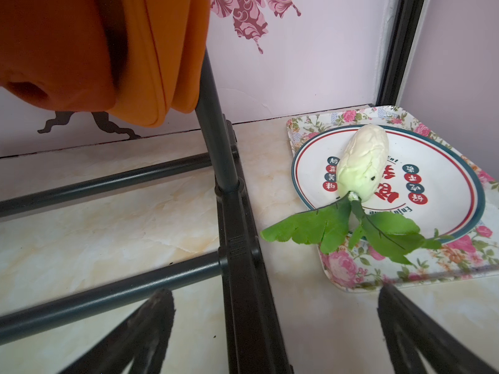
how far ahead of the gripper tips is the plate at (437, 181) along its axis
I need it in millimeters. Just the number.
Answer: 169
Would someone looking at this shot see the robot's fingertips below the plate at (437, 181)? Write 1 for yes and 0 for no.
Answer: 1
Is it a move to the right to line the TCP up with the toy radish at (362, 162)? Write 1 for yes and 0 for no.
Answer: 1
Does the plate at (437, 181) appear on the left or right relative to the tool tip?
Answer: right
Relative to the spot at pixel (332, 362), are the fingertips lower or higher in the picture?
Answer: higher
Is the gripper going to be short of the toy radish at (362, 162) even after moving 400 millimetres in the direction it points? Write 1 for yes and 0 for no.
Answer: 0
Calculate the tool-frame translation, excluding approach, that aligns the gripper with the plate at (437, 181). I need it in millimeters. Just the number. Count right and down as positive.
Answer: [197, 29]
